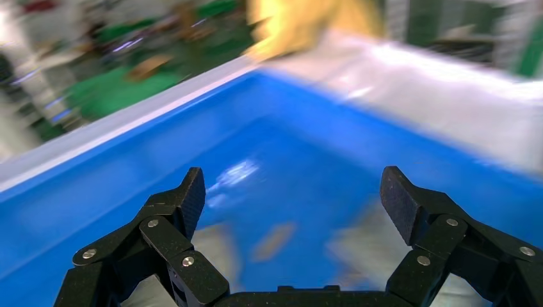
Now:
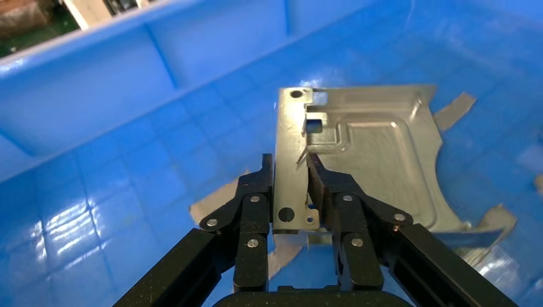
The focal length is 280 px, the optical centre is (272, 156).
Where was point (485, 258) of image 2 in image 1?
out of view
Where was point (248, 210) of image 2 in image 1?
on the gripper
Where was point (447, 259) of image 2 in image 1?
on the gripper
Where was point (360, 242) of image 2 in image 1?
on the gripper
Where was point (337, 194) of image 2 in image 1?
on the gripper
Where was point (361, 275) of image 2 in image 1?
on the gripper
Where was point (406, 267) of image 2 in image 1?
on the gripper
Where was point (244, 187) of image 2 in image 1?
on the gripper
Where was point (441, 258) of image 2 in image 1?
on the gripper
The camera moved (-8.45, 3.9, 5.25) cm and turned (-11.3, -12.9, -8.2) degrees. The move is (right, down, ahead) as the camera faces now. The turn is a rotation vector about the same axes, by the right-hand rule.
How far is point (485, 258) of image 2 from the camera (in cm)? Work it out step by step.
Match in image 1: out of view, so can't triangulate
Depth ≈ 17.9 cm
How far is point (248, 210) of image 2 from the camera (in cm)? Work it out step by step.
Match in image 1: it moves with the camera, so can't triangulate
Depth ≈ 11.3 cm
